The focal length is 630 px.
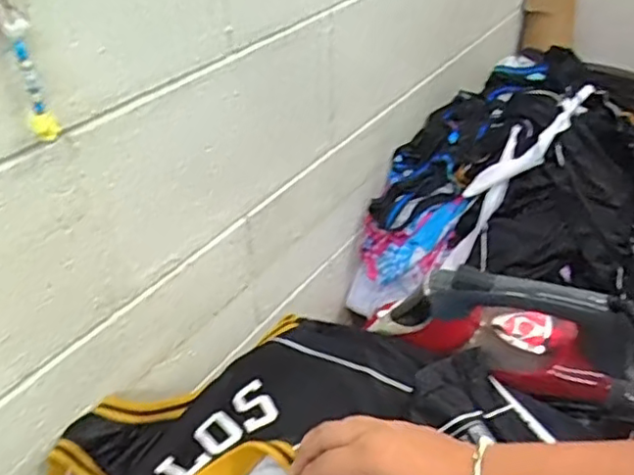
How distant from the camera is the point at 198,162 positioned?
0.677 m

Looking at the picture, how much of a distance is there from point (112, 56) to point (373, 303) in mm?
695

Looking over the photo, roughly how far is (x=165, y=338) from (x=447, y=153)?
1.934 ft

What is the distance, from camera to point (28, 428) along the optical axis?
2.036 feet

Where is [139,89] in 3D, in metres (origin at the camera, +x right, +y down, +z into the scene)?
(-0.162, -0.136, 0.581)

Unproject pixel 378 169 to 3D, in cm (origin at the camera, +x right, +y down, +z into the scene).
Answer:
(10.7, -11.7, 107.4)

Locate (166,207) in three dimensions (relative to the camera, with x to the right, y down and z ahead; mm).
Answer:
(-158, -32, 665)

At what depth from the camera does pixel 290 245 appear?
3.029 feet

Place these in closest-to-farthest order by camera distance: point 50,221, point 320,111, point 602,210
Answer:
point 50,221 → point 320,111 → point 602,210

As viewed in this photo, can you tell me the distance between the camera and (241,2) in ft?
2.128

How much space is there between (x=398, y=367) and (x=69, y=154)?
1.218 feet

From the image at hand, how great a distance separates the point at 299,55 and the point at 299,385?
1.347 ft

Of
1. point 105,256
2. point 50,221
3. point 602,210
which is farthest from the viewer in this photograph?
point 602,210

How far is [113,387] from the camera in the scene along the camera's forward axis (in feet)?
2.281

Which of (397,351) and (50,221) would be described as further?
(397,351)

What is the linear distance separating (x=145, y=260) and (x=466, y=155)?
595mm

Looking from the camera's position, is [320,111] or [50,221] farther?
[320,111]

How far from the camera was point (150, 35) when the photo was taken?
0.578 m

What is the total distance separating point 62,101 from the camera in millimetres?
521

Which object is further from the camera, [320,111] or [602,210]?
[602,210]

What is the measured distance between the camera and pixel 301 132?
86.7 cm

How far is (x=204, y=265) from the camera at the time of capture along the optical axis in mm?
756

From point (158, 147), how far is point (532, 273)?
62.7 cm
